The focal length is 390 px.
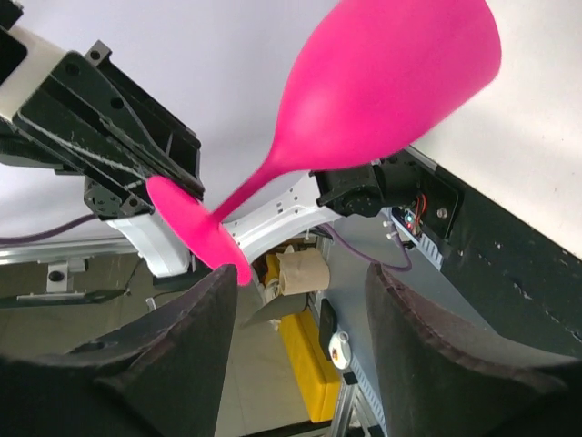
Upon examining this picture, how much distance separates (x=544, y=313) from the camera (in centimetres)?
37.2

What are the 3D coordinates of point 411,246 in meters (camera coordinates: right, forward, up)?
(0.182, 0.586, -0.042)

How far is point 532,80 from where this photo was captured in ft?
1.203

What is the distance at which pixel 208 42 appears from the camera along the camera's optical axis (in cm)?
68.5

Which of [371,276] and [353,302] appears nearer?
[371,276]

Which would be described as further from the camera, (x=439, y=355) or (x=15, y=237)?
(x=15, y=237)

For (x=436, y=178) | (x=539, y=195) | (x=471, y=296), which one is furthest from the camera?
(x=436, y=178)

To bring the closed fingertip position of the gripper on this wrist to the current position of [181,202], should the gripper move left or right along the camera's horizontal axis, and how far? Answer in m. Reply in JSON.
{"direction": "left", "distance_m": 0.061}

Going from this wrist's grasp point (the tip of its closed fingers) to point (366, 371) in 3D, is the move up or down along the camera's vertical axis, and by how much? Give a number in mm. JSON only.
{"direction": "down", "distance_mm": 284}

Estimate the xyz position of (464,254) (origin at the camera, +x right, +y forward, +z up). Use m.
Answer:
(0.214, 0.474, -0.044)

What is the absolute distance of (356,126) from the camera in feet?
0.602

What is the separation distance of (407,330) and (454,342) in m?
0.015

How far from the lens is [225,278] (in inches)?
4.90

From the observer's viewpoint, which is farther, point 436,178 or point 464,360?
point 436,178

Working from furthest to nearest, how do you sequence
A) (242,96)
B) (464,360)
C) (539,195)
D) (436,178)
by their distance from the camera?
(242,96) → (436,178) → (539,195) → (464,360)

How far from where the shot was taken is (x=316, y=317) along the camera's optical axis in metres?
1.053

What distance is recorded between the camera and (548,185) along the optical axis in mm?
357

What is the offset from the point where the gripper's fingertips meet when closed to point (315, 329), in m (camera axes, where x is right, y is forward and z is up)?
(0.162, 2.522, -0.736)

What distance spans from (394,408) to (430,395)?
0.034 metres

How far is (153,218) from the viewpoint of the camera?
468 mm

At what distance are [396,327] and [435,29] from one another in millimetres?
131

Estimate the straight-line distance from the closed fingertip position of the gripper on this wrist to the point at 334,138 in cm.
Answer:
7.2

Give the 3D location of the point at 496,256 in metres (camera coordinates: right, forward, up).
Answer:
(0.230, 0.426, -0.042)

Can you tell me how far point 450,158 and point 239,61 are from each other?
0.427 metres

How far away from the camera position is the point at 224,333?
0.394 ft

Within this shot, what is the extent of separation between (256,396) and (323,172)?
2501 mm

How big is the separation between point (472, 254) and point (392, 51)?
35.9cm
